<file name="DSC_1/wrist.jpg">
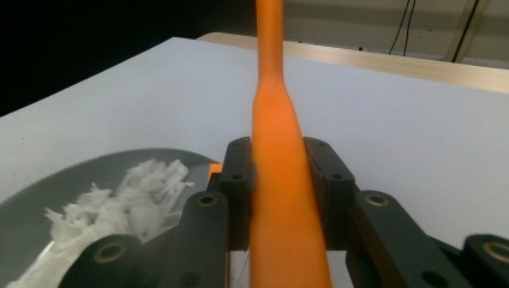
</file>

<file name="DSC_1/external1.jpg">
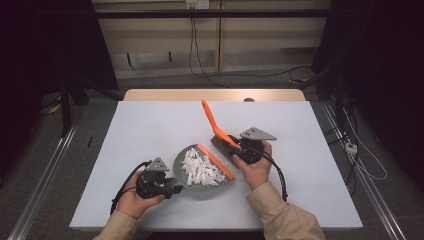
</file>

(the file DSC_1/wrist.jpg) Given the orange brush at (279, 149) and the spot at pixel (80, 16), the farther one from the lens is the spot at pixel (80, 16).
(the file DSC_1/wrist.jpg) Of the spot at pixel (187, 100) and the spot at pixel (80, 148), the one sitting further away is the spot at pixel (187, 100).
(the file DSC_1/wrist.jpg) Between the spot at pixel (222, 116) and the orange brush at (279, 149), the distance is 194 millimetres.
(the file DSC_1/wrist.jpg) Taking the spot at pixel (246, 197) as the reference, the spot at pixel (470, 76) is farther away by 241 millimetres.
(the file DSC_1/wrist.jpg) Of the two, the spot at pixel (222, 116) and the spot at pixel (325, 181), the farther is the spot at pixel (222, 116).
